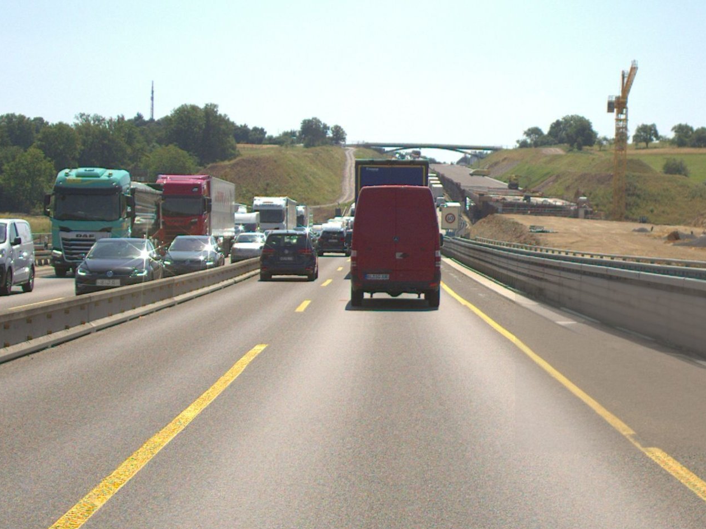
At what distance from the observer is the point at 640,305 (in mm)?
28742

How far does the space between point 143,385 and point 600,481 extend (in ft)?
26.6

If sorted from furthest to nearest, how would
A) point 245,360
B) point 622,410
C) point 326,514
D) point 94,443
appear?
point 245,360, point 622,410, point 94,443, point 326,514

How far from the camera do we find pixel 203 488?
1168cm

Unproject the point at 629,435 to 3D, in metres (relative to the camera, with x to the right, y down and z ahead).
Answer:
(2.19, 1.35, 15.20)

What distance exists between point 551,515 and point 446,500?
705 mm

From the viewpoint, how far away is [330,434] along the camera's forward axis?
14981 mm

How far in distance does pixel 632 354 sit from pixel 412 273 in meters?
15.5

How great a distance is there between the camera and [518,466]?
13.0 m

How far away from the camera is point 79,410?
657 inches

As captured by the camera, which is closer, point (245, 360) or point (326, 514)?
point (326, 514)

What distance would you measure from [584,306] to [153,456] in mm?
26289

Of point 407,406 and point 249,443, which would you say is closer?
point 249,443

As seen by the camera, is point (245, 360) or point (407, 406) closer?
point (407, 406)

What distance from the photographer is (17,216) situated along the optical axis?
157 feet

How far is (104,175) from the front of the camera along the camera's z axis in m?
65.2

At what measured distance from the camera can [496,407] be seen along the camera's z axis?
57.2 ft

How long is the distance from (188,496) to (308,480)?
3.34 feet

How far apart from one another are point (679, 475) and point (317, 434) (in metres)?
3.38

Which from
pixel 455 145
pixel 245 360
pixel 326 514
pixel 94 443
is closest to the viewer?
pixel 326 514

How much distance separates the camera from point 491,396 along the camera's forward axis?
18607mm

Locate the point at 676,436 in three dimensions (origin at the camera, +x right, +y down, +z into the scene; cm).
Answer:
(255, 135, 1515)

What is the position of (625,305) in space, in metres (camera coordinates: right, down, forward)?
(4.75, 0.71, 33.41)
